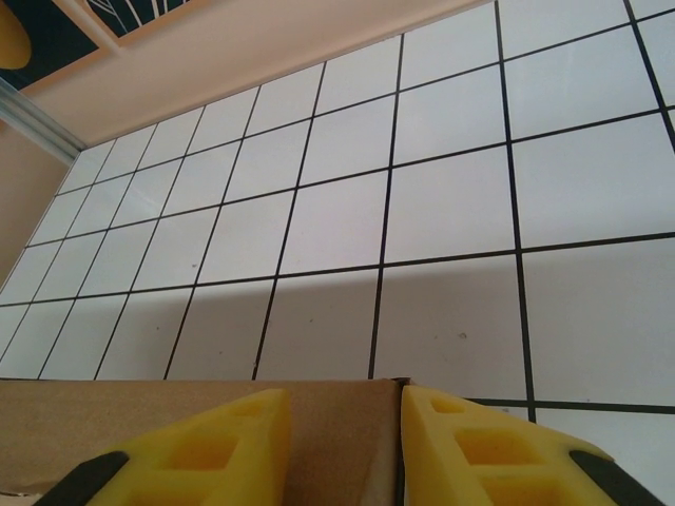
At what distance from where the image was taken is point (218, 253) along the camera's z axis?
42.4 centimetres

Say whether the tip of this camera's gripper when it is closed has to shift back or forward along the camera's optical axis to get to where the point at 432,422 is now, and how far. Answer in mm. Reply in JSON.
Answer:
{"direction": "back", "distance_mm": 20}

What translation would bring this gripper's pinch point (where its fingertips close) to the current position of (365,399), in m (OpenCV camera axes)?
(0.005, 0.002, 0.013)

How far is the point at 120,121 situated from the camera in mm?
713

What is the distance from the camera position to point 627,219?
0.259 meters

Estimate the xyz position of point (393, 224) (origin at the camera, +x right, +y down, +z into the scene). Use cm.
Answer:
(4.6, -2.7, 34.1)

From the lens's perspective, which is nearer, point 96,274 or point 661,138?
point 661,138

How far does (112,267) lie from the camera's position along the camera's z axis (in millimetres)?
501

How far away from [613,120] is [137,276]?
47.3 cm

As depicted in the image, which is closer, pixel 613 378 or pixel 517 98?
pixel 613 378

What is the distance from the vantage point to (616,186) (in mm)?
273

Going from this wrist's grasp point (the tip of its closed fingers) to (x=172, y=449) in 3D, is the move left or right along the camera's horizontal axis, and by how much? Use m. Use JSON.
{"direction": "left", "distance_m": 0.029}

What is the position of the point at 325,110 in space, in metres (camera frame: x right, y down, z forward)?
(-0.013, -0.164, 0.462)

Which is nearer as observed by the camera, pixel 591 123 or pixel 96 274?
pixel 591 123

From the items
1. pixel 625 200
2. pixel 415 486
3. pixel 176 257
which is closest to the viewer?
pixel 415 486

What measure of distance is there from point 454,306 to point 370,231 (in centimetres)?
10.0

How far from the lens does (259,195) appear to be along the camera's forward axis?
0.439 m

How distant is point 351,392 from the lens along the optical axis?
109 mm

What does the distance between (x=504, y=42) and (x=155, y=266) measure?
16.66 inches

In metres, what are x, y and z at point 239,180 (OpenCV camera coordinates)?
(-0.109, -0.086, 0.468)

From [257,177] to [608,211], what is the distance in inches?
12.95

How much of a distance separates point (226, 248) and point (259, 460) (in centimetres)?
37.3

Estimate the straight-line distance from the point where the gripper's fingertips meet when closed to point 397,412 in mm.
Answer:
16

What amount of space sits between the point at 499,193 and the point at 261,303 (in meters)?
0.214

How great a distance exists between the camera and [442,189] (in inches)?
13.23

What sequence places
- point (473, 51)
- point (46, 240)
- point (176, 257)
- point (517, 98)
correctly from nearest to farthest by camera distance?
1. point (517, 98)
2. point (473, 51)
3. point (176, 257)
4. point (46, 240)

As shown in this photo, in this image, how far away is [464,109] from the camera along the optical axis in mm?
368
